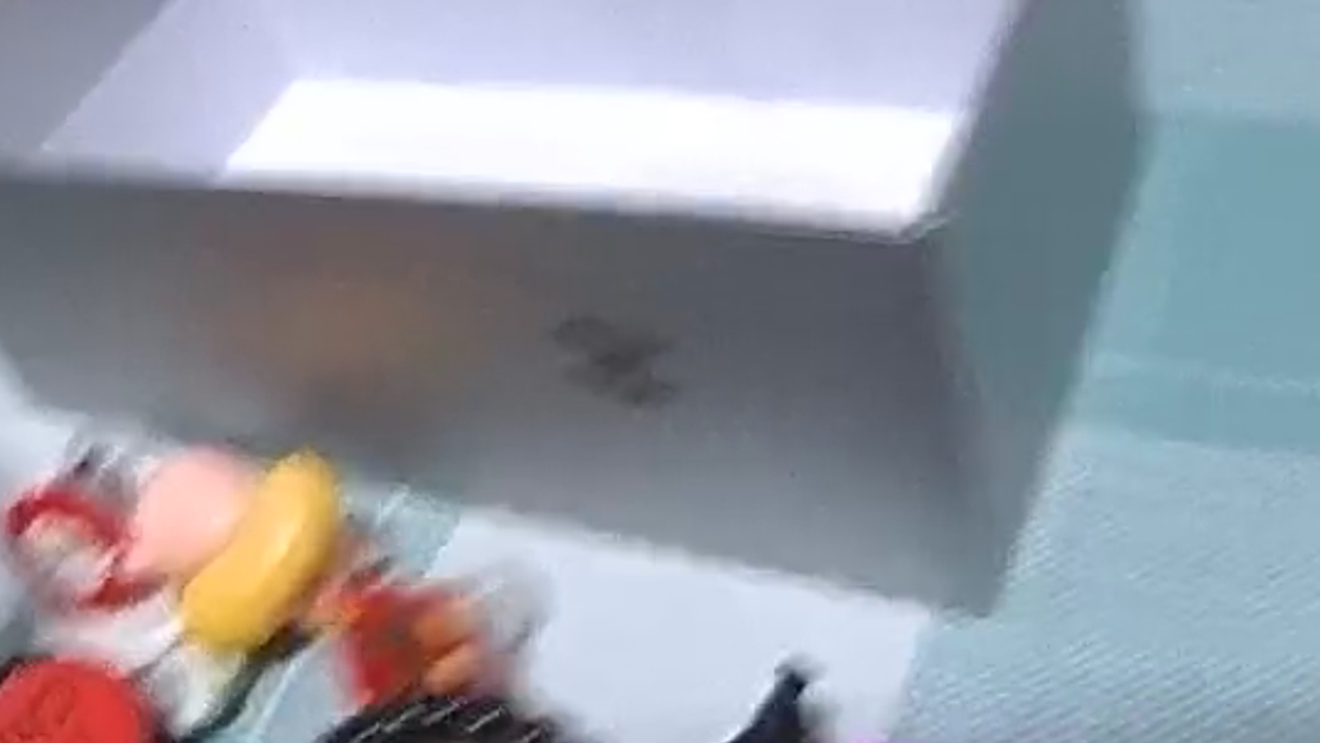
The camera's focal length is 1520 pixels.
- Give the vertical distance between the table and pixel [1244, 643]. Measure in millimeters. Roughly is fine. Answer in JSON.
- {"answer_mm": 0}
